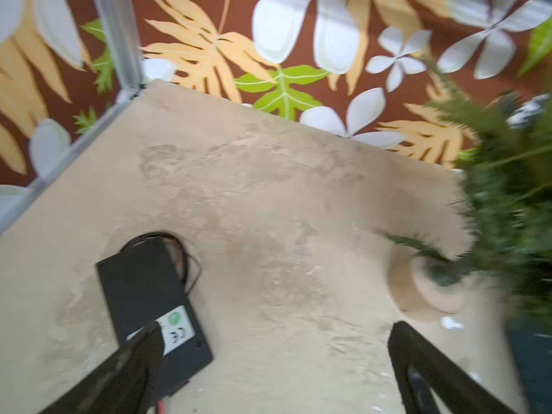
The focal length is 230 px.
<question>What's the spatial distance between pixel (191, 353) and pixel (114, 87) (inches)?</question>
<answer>18.9 inches</answer>
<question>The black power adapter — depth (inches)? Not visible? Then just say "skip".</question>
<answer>9.4 inches</answer>
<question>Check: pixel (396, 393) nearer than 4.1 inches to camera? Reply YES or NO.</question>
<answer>NO</answer>
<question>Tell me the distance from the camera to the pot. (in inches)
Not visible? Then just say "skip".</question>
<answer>11.1 inches</answer>
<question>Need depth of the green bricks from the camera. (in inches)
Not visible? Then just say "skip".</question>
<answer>skip</answer>
